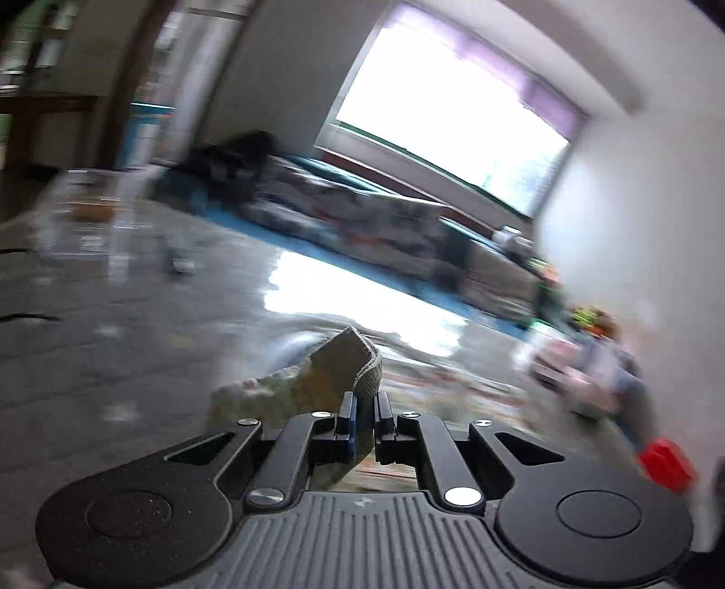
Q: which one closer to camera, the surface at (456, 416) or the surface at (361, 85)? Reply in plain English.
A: It's the surface at (456, 416).
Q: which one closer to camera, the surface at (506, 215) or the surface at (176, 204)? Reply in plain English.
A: It's the surface at (176, 204).
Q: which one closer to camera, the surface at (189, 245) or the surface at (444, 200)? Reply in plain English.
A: It's the surface at (189, 245).
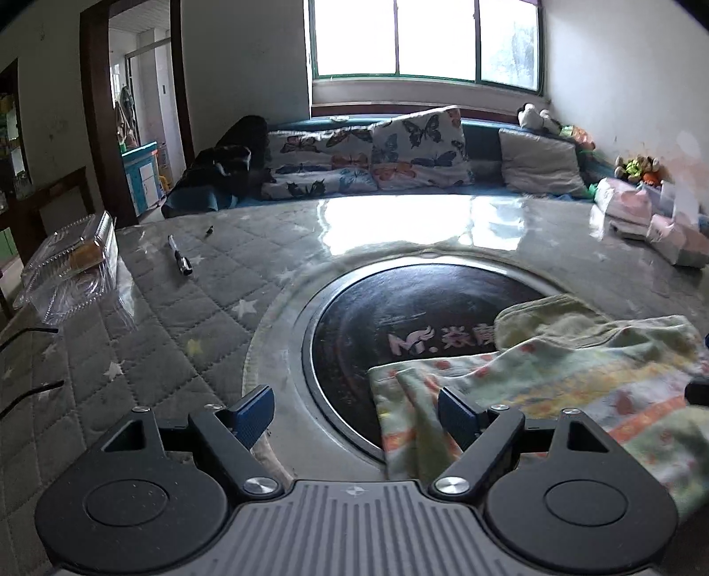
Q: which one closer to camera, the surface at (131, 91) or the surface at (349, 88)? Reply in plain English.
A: It's the surface at (349, 88).
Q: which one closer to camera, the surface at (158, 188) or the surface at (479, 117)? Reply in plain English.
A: It's the surface at (479, 117).
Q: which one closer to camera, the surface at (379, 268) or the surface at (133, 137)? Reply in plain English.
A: It's the surface at (379, 268).
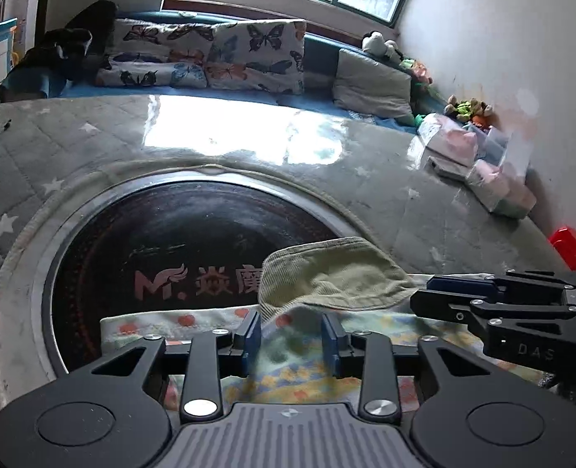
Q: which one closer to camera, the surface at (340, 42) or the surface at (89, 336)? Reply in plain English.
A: It's the surface at (89, 336).
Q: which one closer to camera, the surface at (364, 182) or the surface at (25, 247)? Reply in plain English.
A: It's the surface at (25, 247).
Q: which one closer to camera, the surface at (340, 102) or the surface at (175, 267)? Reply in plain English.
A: It's the surface at (175, 267).
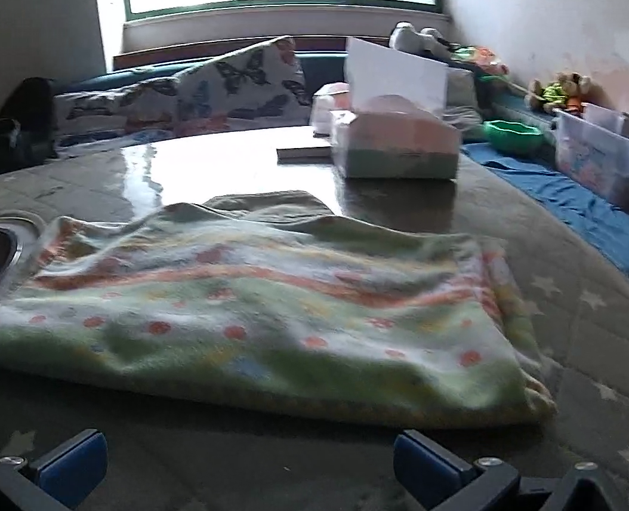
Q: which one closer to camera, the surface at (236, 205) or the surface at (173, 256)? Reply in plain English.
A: It's the surface at (173, 256).
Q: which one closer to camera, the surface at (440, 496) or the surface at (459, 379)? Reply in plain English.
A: It's the surface at (440, 496).
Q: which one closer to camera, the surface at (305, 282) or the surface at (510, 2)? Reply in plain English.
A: It's the surface at (305, 282).
